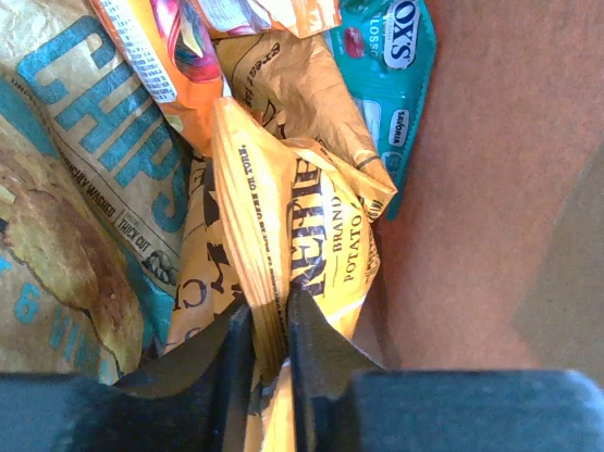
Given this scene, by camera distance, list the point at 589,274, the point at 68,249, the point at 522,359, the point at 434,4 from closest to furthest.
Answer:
the point at 589,274, the point at 522,359, the point at 68,249, the point at 434,4

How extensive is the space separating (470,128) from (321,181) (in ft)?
0.22

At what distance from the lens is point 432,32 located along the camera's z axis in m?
0.19

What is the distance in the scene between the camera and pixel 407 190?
0.23 meters

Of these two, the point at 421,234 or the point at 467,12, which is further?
the point at 421,234

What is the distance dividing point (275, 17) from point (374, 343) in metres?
0.17

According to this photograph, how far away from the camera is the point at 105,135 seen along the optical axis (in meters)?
0.22

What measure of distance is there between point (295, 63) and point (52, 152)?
0.365ft

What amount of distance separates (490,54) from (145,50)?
0.437 feet

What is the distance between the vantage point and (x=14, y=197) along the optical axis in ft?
0.45

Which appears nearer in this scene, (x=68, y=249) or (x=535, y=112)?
(x=535, y=112)

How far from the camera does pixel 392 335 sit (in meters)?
0.23

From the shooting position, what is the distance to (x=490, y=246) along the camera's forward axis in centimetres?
15.1

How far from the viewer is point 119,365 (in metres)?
0.18

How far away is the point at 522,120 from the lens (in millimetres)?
134

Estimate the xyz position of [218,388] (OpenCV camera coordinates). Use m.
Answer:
(-0.014, 0.028, 0.071)

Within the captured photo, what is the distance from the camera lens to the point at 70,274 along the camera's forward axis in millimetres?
154

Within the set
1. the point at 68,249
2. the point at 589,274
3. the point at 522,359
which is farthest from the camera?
the point at 68,249

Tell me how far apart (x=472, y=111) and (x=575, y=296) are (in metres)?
0.08

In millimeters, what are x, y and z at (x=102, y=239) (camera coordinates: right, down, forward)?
(-90, 6, 190)

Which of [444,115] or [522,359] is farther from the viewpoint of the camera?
[444,115]

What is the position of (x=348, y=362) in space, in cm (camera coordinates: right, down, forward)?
(0.9, 2.6, 8.1)

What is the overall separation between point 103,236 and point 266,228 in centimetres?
10.6
